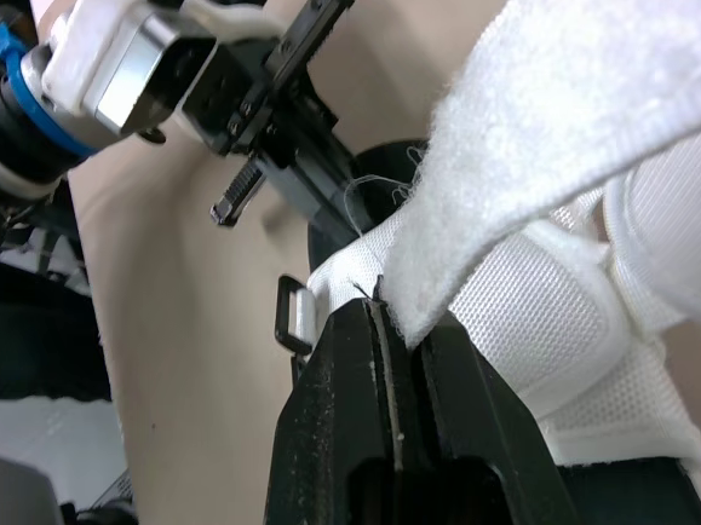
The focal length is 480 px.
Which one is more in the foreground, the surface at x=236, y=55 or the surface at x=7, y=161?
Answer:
The closer one is the surface at x=236, y=55.
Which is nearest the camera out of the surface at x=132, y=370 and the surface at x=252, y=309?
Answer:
The surface at x=252, y=309 is in front.
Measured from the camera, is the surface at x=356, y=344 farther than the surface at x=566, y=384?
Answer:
no
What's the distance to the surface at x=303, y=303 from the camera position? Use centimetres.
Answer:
Close to 17.6 cm.
